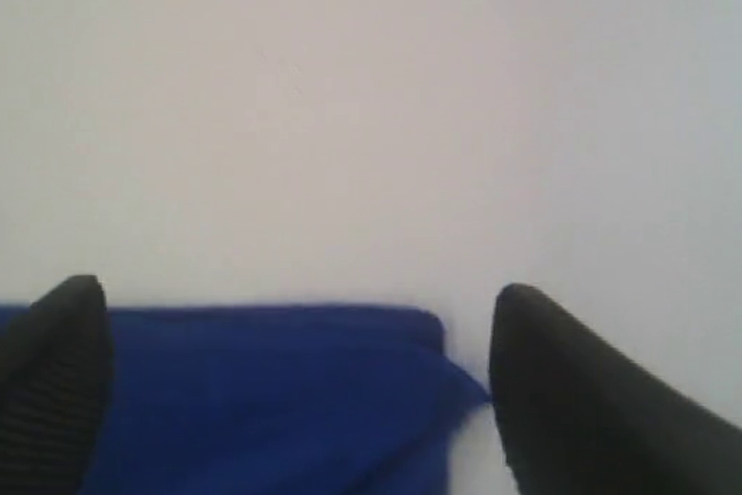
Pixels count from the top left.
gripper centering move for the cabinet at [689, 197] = no cabinet visible
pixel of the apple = no apple in this image
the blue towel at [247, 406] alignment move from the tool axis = left: 2.0cm and down: 13.0cm
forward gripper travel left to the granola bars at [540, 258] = not in view
